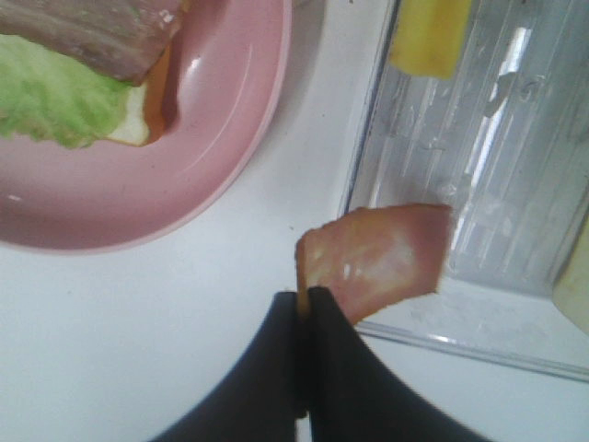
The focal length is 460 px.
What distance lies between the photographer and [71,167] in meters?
0.207

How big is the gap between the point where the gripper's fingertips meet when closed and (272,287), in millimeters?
106

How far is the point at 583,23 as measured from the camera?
0.171 meters

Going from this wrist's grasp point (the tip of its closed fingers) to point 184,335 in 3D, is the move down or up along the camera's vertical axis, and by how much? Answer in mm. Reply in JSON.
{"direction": "down", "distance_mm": 37}

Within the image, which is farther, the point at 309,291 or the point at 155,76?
the point at 155,76

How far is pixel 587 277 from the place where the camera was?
7.82 inches

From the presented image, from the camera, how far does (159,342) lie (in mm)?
243

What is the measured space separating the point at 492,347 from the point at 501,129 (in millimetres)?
108

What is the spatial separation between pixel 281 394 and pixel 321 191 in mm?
138

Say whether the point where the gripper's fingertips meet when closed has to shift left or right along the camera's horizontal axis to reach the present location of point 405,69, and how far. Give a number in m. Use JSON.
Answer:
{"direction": "right", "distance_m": 0.030}

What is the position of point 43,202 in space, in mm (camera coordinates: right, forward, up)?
(-114, 211, 1)

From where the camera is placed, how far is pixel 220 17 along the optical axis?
0.176 m

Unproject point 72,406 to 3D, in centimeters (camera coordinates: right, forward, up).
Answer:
(-12.7, 26.5, -11.5)

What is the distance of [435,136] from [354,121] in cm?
3.4

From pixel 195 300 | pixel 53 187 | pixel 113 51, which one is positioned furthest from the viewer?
pixel 195 300

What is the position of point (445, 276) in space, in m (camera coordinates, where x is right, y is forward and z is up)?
(0.070, 0.215, -0.034)

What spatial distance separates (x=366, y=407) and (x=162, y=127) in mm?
156

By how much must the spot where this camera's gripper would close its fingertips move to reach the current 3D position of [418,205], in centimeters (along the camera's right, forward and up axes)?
(5.4, 8.2, 3.1)

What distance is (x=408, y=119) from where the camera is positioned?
191 mm

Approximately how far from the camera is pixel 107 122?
0.581 feet

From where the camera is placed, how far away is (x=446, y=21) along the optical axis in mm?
107

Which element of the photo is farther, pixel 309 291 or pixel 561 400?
pixel 561 400

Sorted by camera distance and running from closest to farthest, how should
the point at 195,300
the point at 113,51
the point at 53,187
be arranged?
1. the point at 113,51
2. the point at 53,187
3. the point at 195,300

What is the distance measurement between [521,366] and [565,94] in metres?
0.132

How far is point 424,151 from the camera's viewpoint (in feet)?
0.642

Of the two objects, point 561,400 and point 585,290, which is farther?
point 561,400
